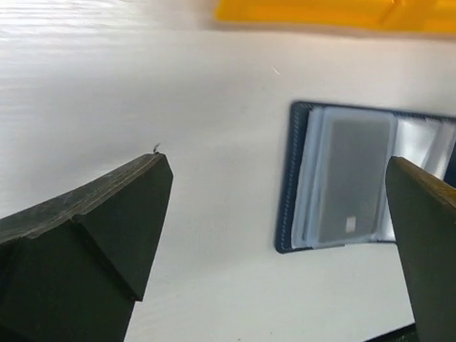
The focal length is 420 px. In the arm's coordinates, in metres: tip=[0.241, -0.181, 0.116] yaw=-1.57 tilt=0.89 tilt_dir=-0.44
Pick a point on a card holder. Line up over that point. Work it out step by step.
Card holder: at (332, 213)
Where the gripper would land: (200, 127)
Offset right in the image ≈ 0.090 m
Offset up in the image ≈ -0.065 m
Image right, in the arm's axes = (cos(yaw), sin(yaw)) = (cos(-1.57), sin(-1.57)) = (0.001, -1.000)
Image up, in the arm's axes = (-sin(yaw), cos(yaw)) = (1.000, 0.001)
Move = offset right · image right + offset up · image up = 0.090 · (0.001, -1.000) + (-0.065) · (1.000, 0.001) = (-0.065, -0.090) m
Target = tip + move = (0.241, -0.181) + (-0.065, -0.090) = (0.176, -0.271) m
Length of the move = √((-0.065)² + (-0.090)²) = 0.111 m
Already lined up (within 0.02 m)? 0.111 ≥ 0.02, so no
